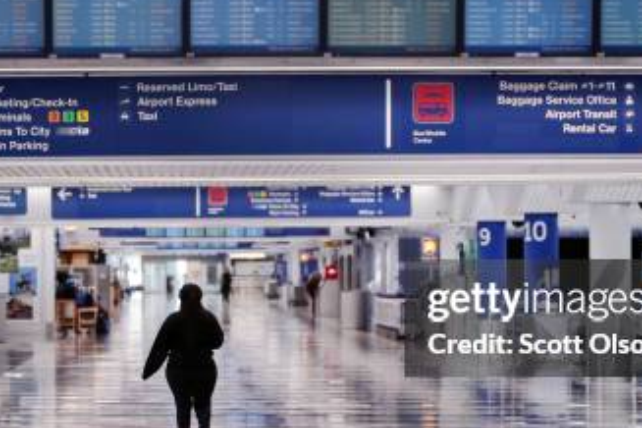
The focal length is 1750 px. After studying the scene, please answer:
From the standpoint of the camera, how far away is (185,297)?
52.5ft

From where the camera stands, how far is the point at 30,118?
14.4 metres

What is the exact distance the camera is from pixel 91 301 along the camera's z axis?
52.1 metres

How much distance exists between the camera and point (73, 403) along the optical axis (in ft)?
75.5

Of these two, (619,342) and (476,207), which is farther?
(476,207)

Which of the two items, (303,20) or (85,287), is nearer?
(303,20)

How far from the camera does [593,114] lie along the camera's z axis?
14.6 meters

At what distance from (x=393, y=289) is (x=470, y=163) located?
25957 millimetres

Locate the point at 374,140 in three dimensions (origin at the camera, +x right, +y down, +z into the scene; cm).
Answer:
(45, -63, 1496)

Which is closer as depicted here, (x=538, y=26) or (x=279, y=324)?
(x=538, y=26)

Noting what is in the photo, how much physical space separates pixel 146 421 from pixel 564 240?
158 ft

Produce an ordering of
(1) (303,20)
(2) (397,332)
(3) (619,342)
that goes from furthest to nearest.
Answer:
1. (2) (397,332)
2. (3) (619,342)
3. (1) (303,20)

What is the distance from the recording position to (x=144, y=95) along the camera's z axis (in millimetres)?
14139

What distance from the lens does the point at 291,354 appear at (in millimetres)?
36143

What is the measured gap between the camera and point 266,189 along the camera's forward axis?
108ft

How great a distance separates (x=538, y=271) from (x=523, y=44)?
90.5 ft

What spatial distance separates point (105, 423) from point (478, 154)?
6.92 meters

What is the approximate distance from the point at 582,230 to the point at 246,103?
149 feet

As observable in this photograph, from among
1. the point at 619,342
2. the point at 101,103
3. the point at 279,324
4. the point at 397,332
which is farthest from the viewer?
the point at 279,324

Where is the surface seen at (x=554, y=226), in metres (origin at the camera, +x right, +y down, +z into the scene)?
(5.01, 0.27, 37.55)

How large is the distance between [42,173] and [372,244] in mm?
27681

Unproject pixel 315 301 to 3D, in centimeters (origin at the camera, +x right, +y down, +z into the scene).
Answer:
(-22, 320, 6397)

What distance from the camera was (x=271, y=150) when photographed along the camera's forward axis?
14395 mm
